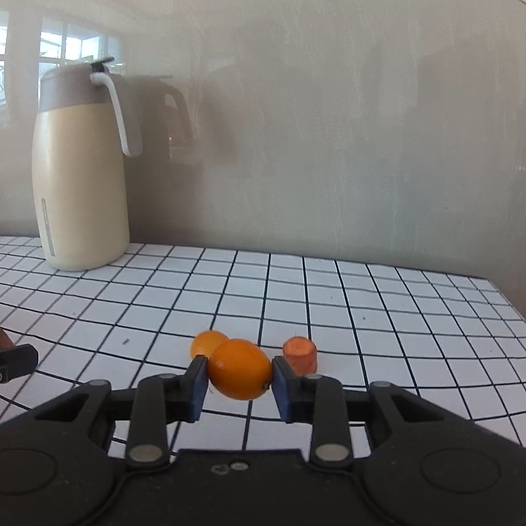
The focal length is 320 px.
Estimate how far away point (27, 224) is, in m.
0.521
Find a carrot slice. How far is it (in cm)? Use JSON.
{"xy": [298, 349], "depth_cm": 24.1}
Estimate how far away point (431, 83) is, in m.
0.317
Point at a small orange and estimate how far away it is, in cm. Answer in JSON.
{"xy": [239, 370], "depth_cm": 13.2}
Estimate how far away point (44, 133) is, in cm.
30.1
